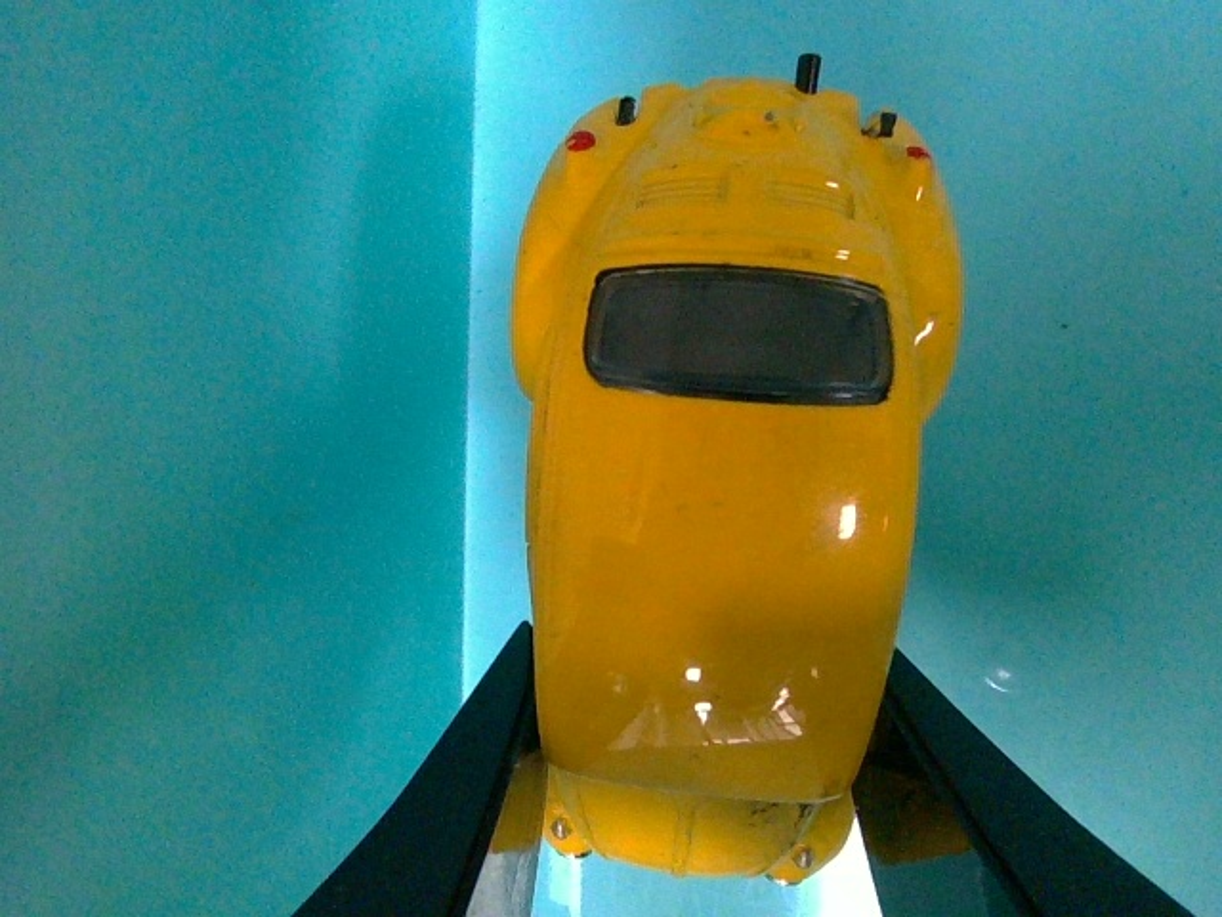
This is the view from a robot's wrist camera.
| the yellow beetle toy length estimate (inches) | 3 |
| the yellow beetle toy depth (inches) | 3 |
